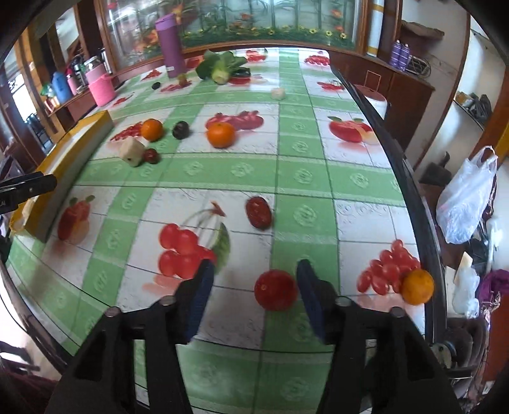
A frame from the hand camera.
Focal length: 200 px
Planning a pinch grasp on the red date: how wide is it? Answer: 0.8 inches.
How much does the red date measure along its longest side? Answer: 1.2 inches.
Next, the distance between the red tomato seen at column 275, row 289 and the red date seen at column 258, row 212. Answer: 2.6 inches.
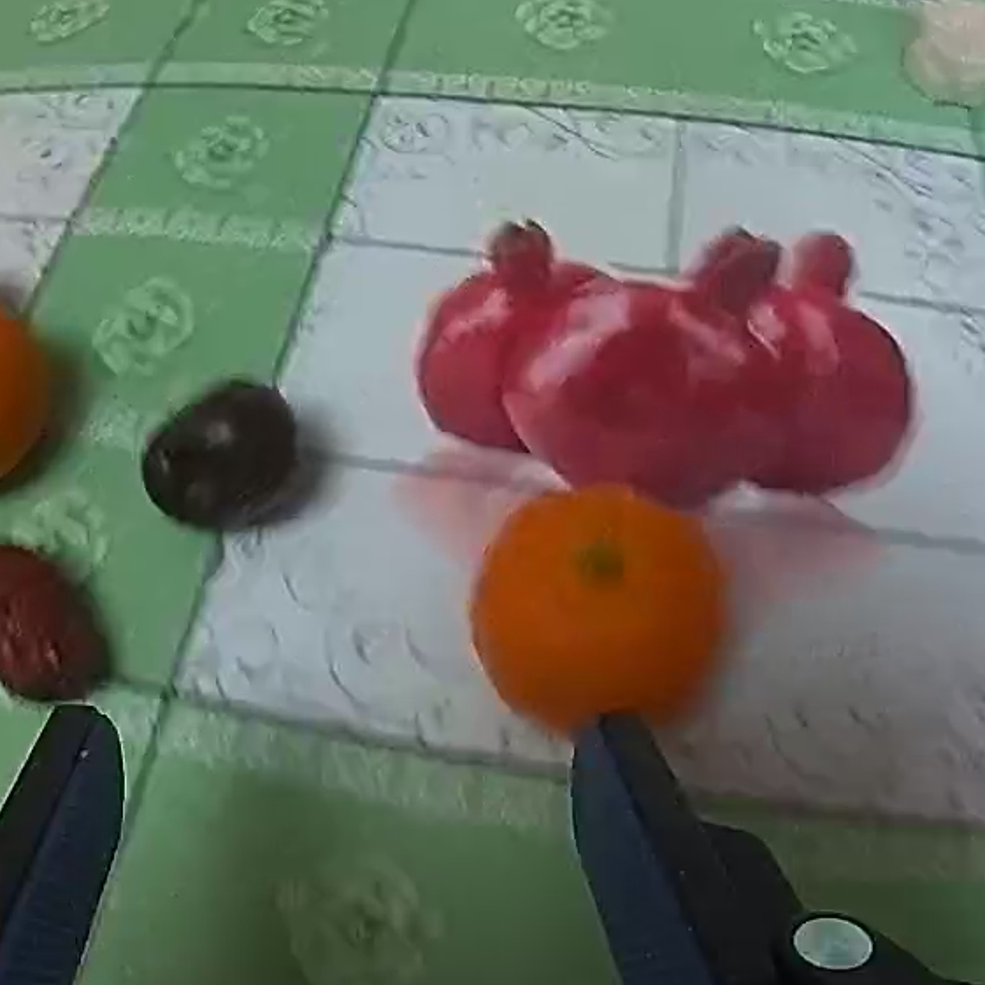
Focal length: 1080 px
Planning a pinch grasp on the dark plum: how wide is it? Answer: 1.0 inches.
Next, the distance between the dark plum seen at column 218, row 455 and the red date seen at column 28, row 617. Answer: 1.5 inches.
